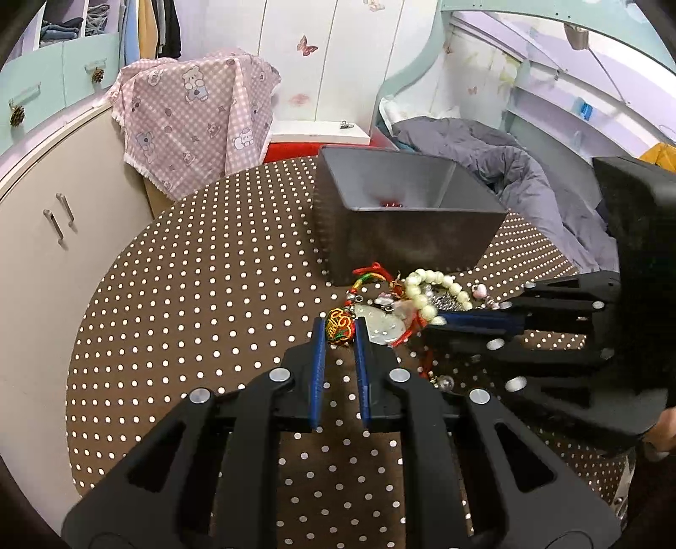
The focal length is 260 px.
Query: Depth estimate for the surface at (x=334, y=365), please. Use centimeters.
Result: 14.5 cm
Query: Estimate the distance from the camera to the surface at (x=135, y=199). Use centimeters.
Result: 78.4 cm
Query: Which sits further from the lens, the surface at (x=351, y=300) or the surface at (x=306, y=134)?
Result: the surface at (x=306, y=134)
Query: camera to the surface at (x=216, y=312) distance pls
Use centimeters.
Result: 15.7 cm
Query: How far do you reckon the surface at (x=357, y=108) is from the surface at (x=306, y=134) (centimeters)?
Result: 47.5 cm
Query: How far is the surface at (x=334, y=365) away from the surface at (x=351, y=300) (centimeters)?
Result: 5.0 cm
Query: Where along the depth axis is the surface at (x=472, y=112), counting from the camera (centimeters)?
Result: 157.7 cm
